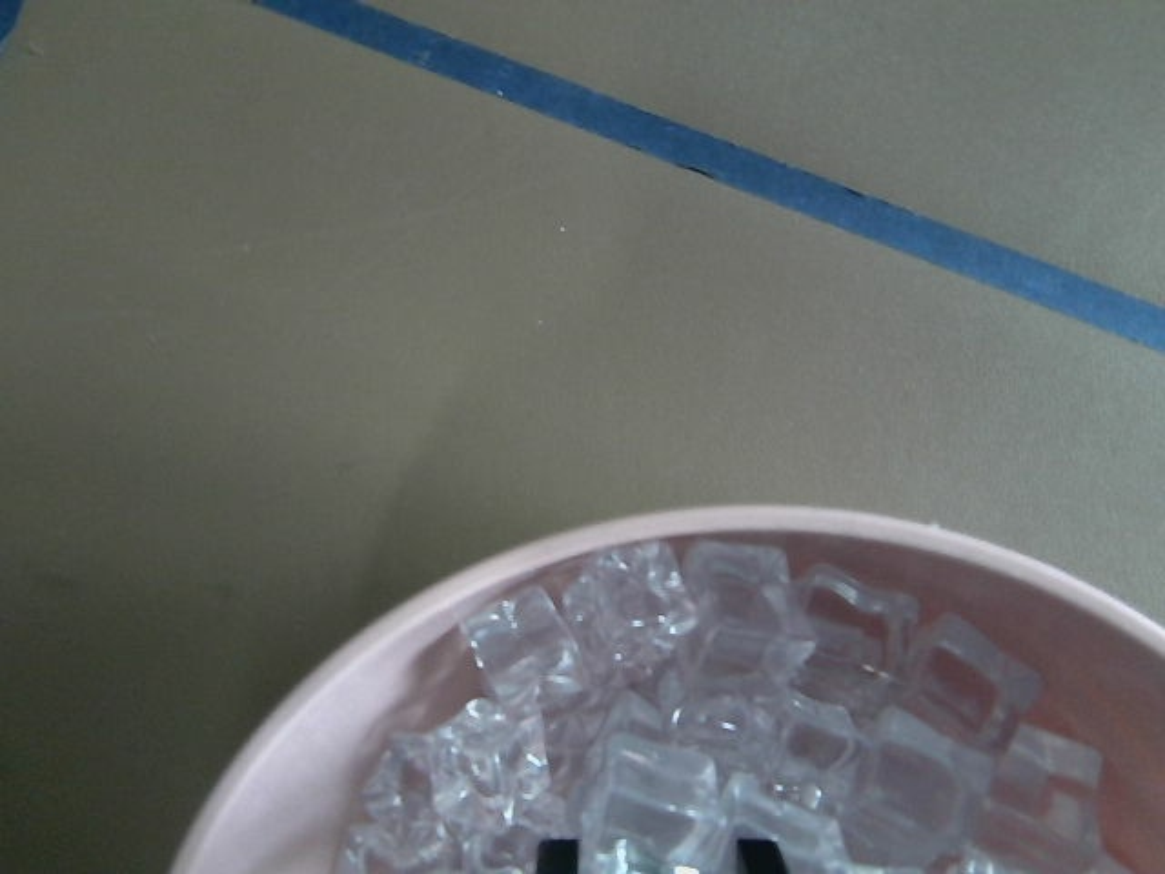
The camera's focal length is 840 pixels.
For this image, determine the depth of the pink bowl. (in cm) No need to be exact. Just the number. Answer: 15
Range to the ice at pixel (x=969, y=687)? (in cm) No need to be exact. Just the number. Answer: 17
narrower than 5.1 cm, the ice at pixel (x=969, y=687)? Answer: Yes
